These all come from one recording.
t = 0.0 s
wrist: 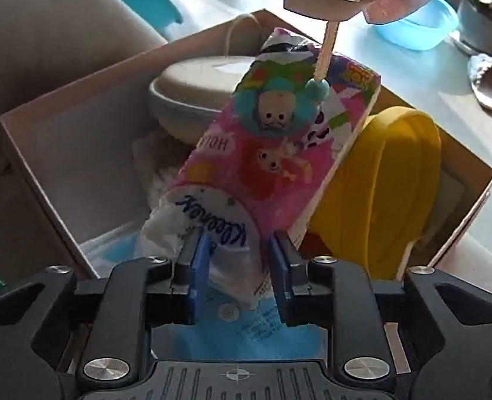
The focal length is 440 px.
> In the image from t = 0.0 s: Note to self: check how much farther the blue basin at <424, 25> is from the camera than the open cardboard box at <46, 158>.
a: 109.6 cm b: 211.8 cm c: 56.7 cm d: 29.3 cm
a
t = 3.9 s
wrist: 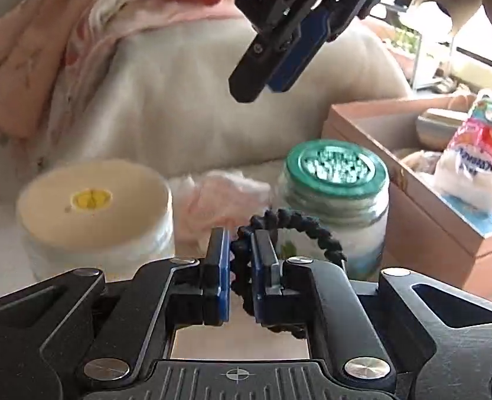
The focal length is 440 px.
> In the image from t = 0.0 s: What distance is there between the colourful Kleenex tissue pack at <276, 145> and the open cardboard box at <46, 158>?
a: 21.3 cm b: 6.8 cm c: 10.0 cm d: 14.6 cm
d
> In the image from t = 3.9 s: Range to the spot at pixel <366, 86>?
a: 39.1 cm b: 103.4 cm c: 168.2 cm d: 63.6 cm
a
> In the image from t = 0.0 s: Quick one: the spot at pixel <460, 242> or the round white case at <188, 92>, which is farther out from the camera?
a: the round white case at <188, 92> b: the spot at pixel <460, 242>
b
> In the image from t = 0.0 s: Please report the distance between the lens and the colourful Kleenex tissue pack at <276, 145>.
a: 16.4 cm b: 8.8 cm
a
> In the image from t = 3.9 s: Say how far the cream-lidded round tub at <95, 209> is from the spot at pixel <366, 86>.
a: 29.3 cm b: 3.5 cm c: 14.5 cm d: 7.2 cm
a
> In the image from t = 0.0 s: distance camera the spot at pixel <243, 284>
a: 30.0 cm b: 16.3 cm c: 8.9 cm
b
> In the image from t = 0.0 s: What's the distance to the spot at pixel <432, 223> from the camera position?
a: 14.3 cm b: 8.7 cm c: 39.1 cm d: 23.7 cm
d
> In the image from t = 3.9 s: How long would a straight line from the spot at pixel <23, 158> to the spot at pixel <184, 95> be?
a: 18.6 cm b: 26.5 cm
a
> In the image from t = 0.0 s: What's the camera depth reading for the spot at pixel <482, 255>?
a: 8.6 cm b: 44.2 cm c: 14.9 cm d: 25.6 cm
d
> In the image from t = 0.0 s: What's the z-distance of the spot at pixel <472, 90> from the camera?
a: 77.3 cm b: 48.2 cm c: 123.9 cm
c
